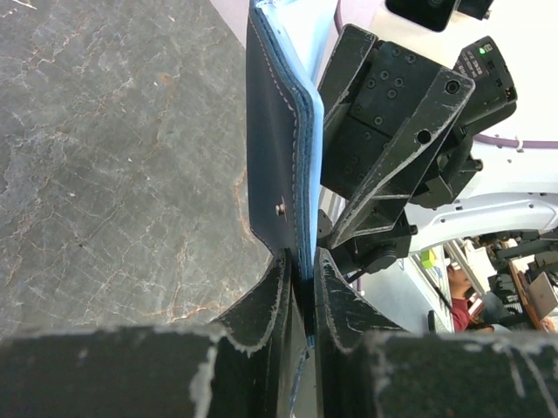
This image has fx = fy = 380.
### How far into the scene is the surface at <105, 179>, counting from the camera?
33.9cm

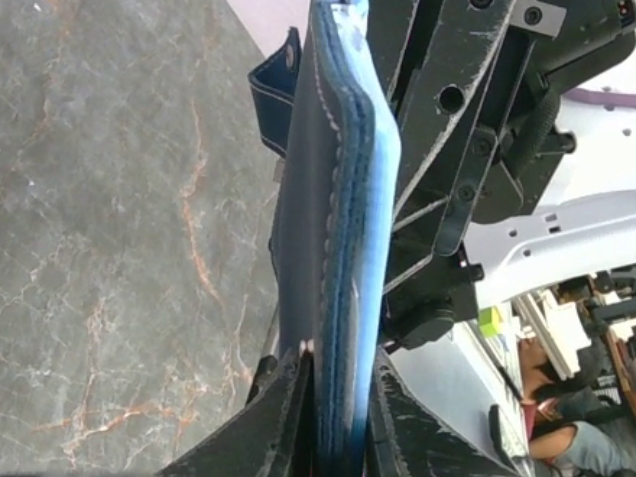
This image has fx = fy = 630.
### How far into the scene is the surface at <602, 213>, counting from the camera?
43.6cm

